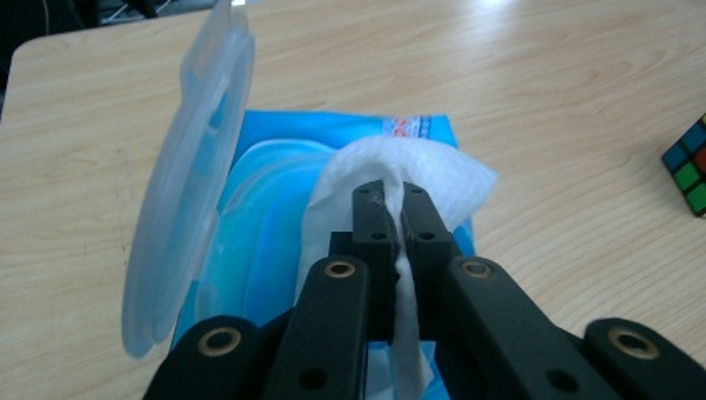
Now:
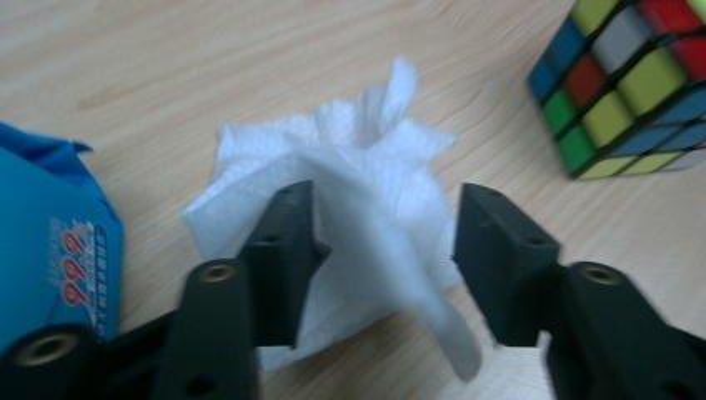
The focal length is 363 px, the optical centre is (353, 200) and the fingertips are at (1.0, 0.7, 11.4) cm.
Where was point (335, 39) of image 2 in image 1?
[533, 117]
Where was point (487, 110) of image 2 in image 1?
[635, 170]
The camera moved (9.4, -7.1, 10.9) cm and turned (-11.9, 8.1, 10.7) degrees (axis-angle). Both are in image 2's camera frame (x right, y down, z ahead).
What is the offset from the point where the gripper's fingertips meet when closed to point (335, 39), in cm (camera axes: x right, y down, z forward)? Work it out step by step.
In image 1: (533, 117)
Lens distortion: small
Corrected for the turn = (533, 117) rotated by (11.9, -8.1, -10.7) degrees = (459, 11)
Shift in x = 459 − 335 = 124 px
Pixels from centre = 459 − 353 = 106 px
Depth = (focal length × move right − pixels from centre × move ahead) / shift = (363 × 9.4 − 106 × 10.9) / 124 = (3412.2 − 1155.4) / 124 = 2256.8 / 124 = 18.2 cm
Right of the camera = (x − centre x) × depth / focal length = (335 − 353) × 18.2 / 363 = -0.9 cm
Down from the camera = (y − centre y) × depth / focal length = (39 − 200) × 18.2 / 363 = -8.1 cm
Offset = (right, down, depth) − fingertips = (-0.9, -8.1, 18.2) − (1.0, 0.7, 11.4) = (-1.9, -8.8, 6.8) cm
Between the fingers? no
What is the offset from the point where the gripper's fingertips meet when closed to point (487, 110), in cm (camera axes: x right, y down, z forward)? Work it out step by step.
In image 1: (635, 170)
Lens distortion: too large to triangulate
Estimated depth ≈ 16.2 cm
Right of the camera = (x − centre x) × depth / focal length = (487 − 353) × 16.2 / 363 = 6.0 cm
Down from the camera = (y − centre y) × depth / focal length = (110 − 200) × 16.2 / 363 = -4.0 cm
Offset = (right, down, depth) − fingertips = (6.0, -4.0, 16.2) − (1.0, 0.7, 11.4) = (5.0, -4.7, 4.8) cm
Between the fingers? no
